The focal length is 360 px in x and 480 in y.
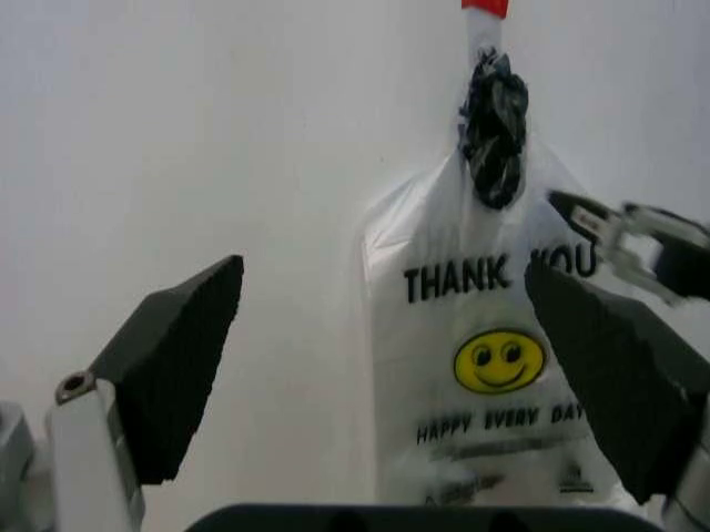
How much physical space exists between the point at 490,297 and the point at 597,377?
0.353 meters

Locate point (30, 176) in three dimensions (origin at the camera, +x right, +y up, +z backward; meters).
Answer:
(-0.322, 0.068, -0.355)

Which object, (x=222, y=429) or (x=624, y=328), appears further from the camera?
(x=222, y=429)

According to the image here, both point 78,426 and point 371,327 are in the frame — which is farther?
point 371,327

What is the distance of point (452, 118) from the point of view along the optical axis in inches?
16.70

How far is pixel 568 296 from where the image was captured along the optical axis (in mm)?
101

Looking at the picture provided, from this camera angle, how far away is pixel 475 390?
0.441 m

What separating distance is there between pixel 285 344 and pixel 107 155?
23.8 cm

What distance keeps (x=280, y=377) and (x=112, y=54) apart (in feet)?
1.008

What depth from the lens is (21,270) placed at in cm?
36.3

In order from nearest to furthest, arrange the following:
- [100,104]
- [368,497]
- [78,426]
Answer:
[78,426], [100,104], [368,497]

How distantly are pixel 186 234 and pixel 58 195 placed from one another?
0.413 ft

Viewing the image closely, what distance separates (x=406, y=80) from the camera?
0.410 metres

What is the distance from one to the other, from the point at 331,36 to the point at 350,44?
2.2cm

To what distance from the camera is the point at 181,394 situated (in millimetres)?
90

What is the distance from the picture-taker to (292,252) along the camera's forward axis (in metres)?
0.410

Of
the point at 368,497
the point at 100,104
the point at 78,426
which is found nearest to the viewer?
the point at 78,426

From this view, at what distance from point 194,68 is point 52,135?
14.8 cm

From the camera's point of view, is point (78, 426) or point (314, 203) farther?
point (314, 203)

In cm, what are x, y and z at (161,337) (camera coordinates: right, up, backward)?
(-4.4, -1.2, -8.2)

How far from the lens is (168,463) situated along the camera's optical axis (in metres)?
0.084

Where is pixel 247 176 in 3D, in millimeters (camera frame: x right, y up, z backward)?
(-115, 74, -392)

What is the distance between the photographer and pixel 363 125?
408 mm
